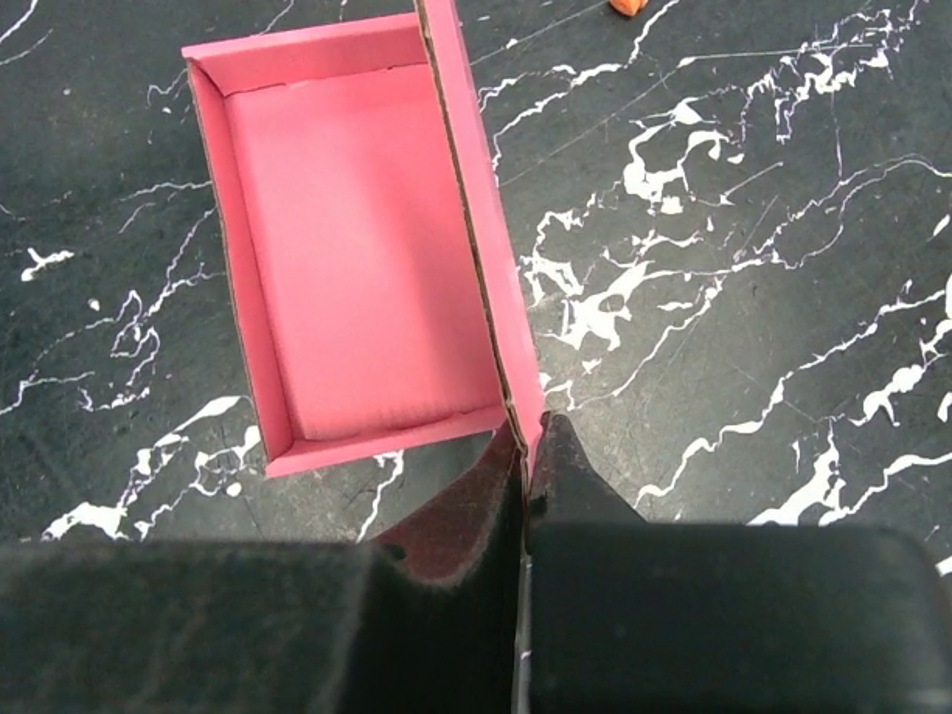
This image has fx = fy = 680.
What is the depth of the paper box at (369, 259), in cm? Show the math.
True span: about 13.0 cm
Edge pixels: (321, 27), (408, 446)
Span in pixels = sqrt((408 - 321)^2 + (446 - 27)^2) = 428 px
Depth = focal length * true span / span in pixels = 680 * 13.0 / 428 = 20.7 cm
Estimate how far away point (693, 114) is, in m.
0.242
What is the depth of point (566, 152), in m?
0.234
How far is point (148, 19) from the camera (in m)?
0.214
